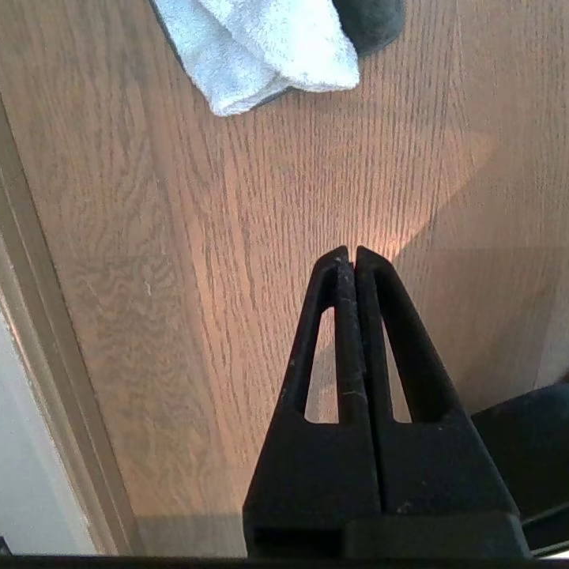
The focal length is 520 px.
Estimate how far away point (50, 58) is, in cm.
41.0
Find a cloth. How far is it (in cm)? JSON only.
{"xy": [256, 46], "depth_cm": 35.0}
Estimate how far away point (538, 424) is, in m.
0.469
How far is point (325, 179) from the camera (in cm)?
46.4
